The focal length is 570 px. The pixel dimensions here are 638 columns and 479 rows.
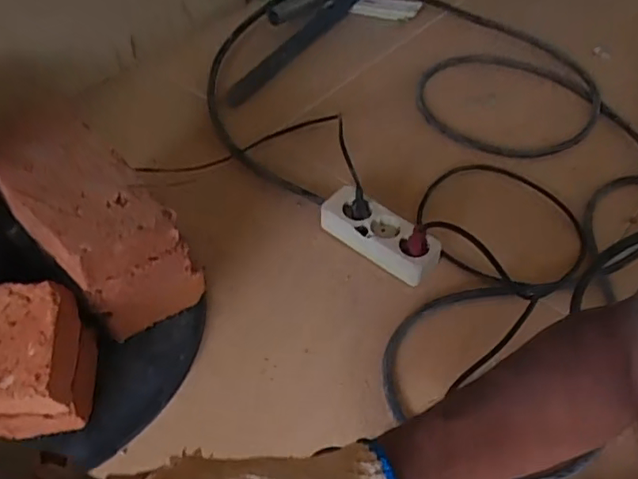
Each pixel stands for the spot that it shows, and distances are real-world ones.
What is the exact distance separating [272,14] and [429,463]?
878 millimetres

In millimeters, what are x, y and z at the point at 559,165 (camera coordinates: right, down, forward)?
(375, -114, 863)

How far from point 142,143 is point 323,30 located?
41.0 cm

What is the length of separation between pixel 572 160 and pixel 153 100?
637 mm

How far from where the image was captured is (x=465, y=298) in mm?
682

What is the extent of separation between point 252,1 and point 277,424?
0.81 m

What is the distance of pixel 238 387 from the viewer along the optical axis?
2.026 ft

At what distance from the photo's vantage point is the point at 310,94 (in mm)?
1116

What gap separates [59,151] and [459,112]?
0.62m

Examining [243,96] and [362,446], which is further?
[243,96]

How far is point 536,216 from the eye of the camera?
0.75 m

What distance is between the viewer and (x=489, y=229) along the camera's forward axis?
73.2cm

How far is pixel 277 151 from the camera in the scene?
83.3cm

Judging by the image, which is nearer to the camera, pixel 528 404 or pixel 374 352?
pixel 528 404

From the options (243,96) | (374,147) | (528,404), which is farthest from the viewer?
(243,96)

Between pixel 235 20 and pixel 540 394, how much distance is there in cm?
93.1

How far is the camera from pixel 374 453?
0.30 metres

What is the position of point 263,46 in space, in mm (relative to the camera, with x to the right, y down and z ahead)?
(-96, -348, 1099)

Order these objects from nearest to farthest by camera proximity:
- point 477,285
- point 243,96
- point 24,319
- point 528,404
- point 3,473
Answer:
point 3,473 → point 528,404 → point 24,319 → point 477,285 → point 243,96

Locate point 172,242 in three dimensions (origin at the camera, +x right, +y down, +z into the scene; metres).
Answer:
(-0.135, 0.005, 0.553)

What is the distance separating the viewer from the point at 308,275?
709 millimetres

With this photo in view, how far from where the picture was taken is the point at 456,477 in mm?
320

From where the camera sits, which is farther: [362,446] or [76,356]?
[76,356]
